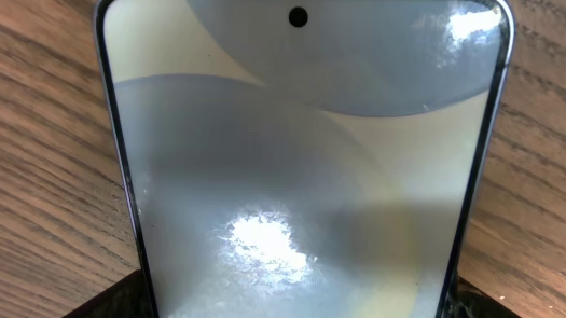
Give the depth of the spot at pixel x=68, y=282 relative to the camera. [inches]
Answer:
Its depth is about 4.0 inches.
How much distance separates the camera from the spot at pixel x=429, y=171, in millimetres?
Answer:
I'd estimate 68 millimetres.
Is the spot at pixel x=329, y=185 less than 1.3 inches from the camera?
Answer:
no
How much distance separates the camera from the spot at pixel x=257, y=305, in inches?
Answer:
Maybe 3.3 inches.
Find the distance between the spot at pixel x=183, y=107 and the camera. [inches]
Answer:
It's about 2.6 inches away.
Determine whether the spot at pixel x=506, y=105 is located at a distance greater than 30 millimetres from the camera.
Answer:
yes
